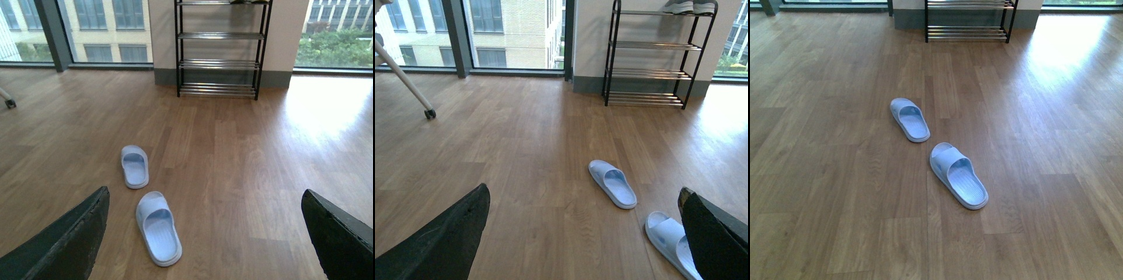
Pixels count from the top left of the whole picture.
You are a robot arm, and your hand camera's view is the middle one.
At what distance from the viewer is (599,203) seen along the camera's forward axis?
76.3 cm

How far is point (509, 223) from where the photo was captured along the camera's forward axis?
689 millimetres

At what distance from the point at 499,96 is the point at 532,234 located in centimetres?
108.8

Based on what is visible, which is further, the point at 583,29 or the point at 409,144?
the point at 583,29

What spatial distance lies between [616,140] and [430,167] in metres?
0.79

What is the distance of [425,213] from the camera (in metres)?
0.70

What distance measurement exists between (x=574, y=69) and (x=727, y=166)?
1.01m

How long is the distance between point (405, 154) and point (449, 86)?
0.86 metres

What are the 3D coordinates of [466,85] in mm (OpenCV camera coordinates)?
(-698, -425, 1702)

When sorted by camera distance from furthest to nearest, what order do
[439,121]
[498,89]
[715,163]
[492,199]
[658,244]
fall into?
[498,89] → [439,121] → [715,163] → [492,199] → [658,244]

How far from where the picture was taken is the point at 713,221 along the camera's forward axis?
7.8 cm

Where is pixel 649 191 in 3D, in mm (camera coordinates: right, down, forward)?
(308, 169, 811)

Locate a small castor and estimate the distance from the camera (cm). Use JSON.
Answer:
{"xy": [428, 113], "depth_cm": 124.5}

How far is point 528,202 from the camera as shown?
755 mm

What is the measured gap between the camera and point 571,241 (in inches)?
25.28

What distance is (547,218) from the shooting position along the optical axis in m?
0.71

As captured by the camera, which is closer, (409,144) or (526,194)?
(526,194)

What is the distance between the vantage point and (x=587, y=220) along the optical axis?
2.307 feet
